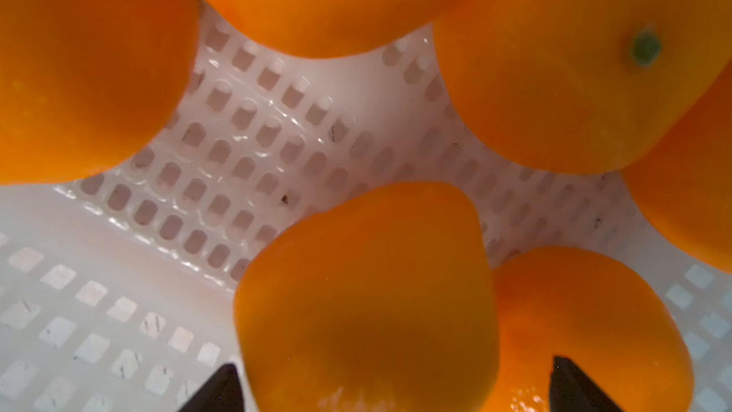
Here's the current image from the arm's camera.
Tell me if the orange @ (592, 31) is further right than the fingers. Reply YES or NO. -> YES
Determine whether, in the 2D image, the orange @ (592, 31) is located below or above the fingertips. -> above
